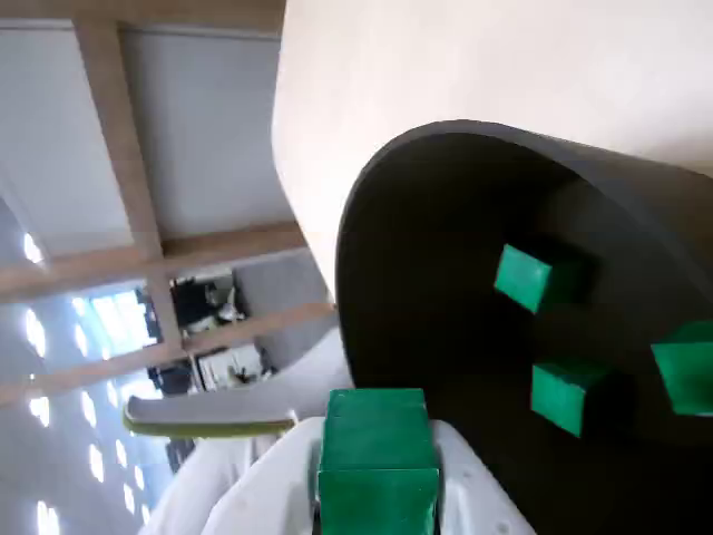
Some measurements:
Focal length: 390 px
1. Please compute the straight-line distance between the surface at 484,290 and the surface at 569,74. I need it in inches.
3.9 in.
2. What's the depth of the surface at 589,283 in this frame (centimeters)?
16.8 cm.
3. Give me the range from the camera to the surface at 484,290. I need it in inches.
7.9 in.
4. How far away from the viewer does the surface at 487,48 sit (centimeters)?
18.4 cm.
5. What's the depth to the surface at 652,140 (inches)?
5.3 in.
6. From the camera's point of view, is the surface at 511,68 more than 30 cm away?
Nope.
